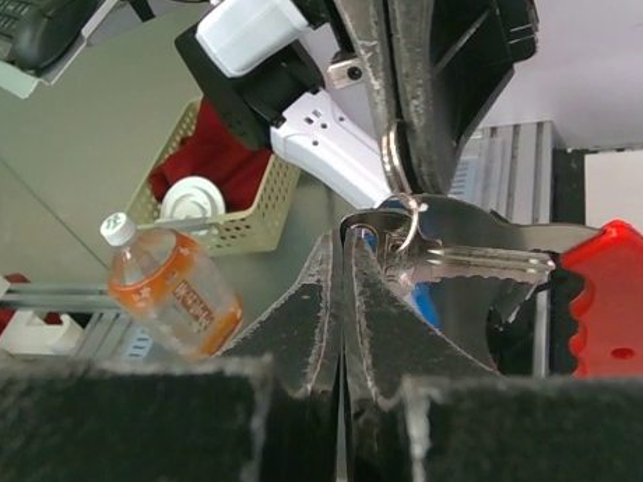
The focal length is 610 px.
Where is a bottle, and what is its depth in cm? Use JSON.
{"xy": [168, 287], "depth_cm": 60.6}
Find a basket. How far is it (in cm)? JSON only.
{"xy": [242, 231], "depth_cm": 75.7}
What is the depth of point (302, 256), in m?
0.755
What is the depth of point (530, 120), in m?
0.780
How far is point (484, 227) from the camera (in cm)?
15.5
